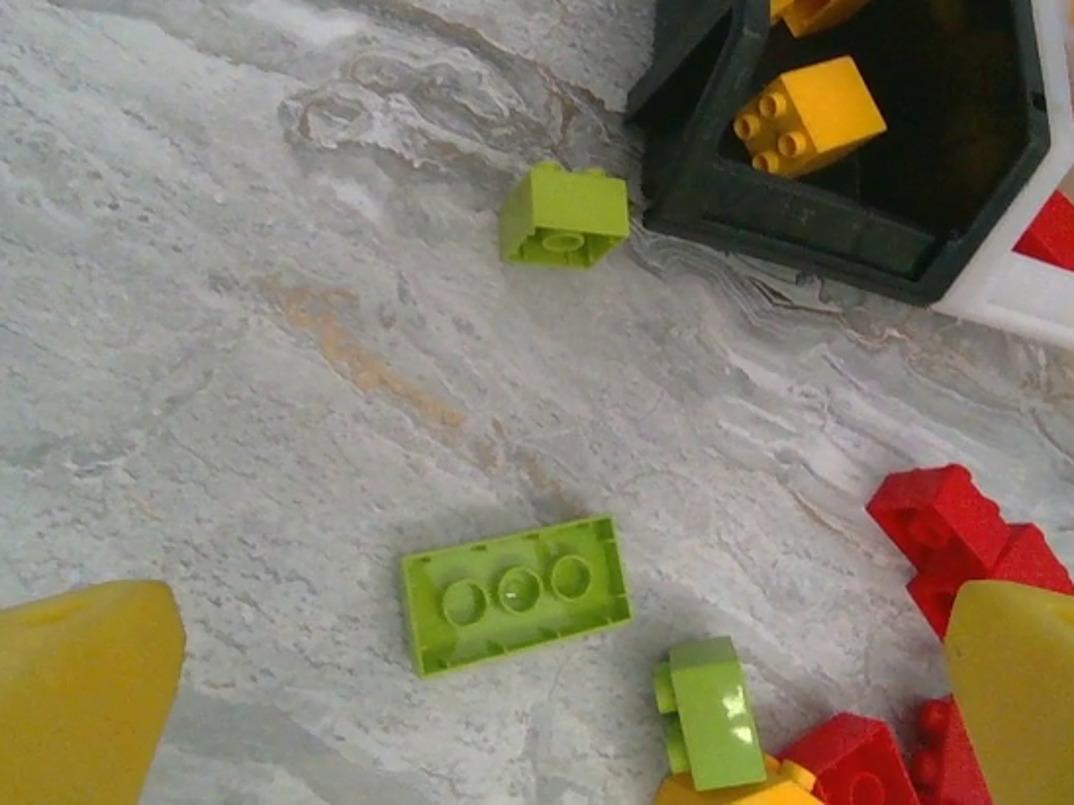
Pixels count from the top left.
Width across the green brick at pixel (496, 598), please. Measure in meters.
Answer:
approximately 0.032 m
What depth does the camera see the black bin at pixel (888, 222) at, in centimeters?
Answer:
approximately 26.2 cm
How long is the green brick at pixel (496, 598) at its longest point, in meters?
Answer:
approximately 0.063 m
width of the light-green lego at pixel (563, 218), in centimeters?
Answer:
approximately 4.1 cm
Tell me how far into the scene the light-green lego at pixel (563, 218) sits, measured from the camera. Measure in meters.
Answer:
approximately 0.230 m
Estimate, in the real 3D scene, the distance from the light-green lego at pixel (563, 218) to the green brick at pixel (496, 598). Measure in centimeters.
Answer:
approximately 11.1 cm
